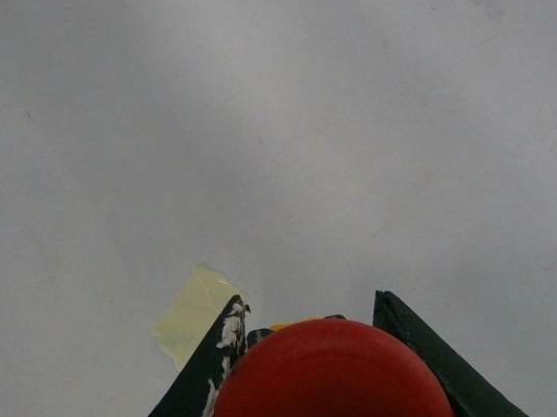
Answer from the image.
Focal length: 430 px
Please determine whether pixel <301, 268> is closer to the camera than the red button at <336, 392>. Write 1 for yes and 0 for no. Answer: 0
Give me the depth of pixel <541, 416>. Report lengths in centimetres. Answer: Approximately 11.9 cm.
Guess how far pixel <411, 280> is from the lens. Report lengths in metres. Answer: Approximately 0.134 m.
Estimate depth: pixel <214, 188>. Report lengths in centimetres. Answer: Approximately 14.8 cm.
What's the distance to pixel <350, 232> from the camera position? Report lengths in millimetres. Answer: Approximately 140 mm.
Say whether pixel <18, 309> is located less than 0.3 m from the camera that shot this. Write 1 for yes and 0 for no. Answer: 1
